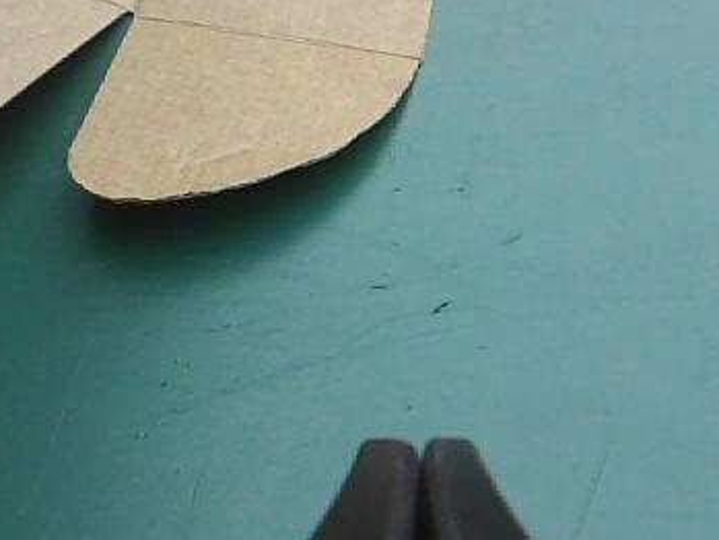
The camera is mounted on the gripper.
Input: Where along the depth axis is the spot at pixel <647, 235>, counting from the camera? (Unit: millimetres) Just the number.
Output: 304
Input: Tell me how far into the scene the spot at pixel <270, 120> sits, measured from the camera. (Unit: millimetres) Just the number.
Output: 317
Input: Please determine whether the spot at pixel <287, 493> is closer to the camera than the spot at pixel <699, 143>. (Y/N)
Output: Y.
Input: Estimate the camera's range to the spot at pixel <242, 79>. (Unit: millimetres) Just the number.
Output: 326
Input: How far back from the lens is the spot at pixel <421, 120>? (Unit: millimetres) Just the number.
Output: 324
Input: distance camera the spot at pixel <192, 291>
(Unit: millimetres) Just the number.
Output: 294
